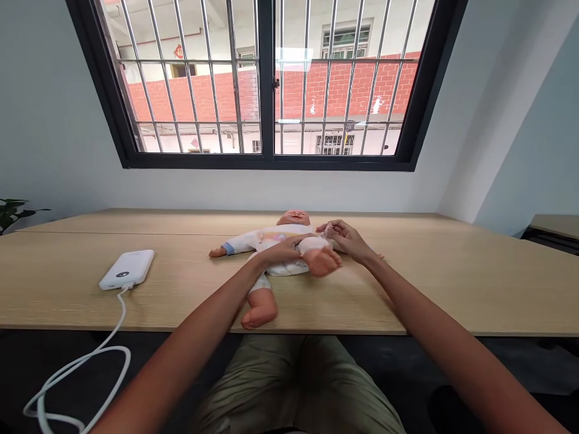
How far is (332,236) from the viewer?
41.2 centimetres

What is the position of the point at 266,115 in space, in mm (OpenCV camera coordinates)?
(-102, -596, 834)

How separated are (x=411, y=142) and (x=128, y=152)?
4.479 ft

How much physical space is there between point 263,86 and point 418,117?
0.704 m

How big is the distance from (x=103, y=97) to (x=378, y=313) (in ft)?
4.475

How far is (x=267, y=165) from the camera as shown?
3.098 ft

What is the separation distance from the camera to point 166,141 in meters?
5.732

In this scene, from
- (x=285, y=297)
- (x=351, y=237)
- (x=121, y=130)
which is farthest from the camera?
(x=121, y=130)

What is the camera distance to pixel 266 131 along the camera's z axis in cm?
86.9

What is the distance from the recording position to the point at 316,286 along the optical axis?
40.2 centimetres

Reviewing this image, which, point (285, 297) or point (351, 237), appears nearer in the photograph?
point (285, 297)

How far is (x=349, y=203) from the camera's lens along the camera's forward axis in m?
1.539

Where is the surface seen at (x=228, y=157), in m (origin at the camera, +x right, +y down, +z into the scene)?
(-0.303, -0.387, 0.929)

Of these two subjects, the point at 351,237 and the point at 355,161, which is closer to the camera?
the point at 351,237

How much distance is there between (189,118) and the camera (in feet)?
13.811

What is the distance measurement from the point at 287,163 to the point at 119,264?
0.816 meters

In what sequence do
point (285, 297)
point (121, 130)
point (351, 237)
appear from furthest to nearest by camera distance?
point (121, 130) → point (351, 237) → point (285, 297)

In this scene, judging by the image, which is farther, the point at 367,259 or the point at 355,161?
the point at 355,161

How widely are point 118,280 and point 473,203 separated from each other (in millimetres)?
1333

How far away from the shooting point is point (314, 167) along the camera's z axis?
99.1 centimetres

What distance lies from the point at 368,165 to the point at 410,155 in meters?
0.192

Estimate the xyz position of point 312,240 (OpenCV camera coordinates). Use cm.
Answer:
(4.3, 6.0, 36.6)

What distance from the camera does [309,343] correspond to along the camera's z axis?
0.431 metres
